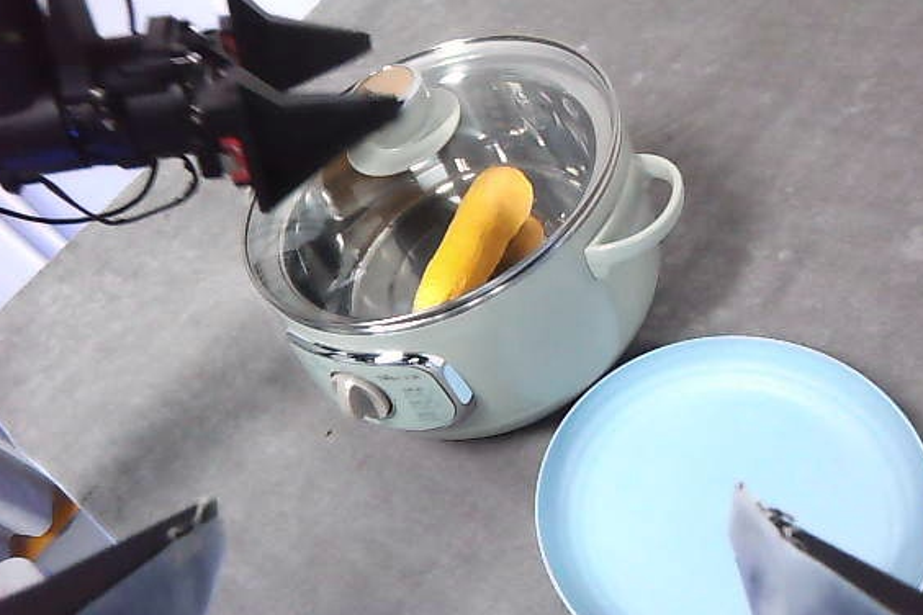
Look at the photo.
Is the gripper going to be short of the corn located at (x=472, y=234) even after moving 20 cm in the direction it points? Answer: Yes
